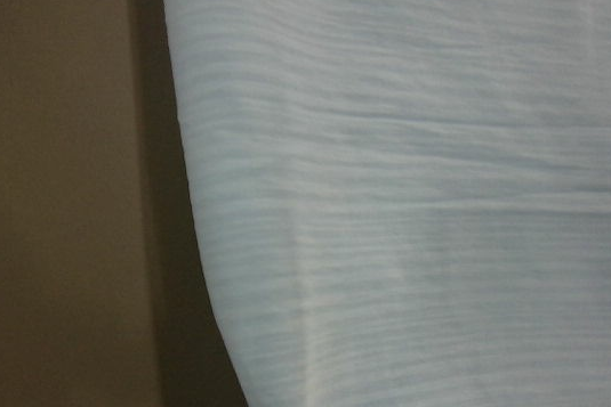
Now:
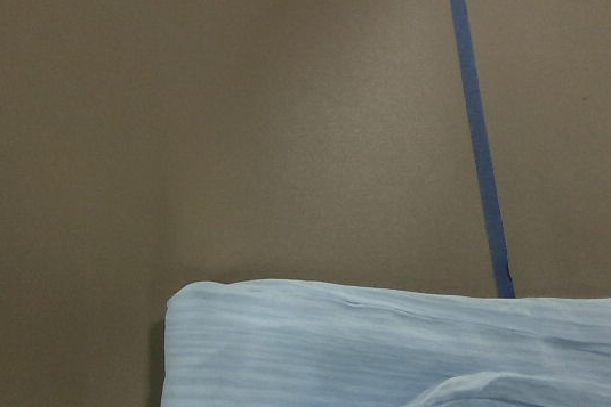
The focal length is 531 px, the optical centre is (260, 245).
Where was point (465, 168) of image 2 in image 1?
out of view
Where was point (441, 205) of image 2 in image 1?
out of view
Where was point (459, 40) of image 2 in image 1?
out of view
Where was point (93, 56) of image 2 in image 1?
out of view
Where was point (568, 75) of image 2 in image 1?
out of view
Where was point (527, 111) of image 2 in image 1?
out of view
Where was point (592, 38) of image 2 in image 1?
out of view
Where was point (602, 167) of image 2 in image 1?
out of view
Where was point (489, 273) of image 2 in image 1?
out of view
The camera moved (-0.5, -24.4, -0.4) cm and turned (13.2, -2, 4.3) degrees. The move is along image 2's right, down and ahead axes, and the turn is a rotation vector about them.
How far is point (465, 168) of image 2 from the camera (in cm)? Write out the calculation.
Match in image 1: out of view, so can't triangulate
Estimated depth ≈ 28.5 cm
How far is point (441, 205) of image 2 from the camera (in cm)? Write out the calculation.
Match in image 1: out of view, so can't triangulate
Estimated depth ≈ 27.6 cm
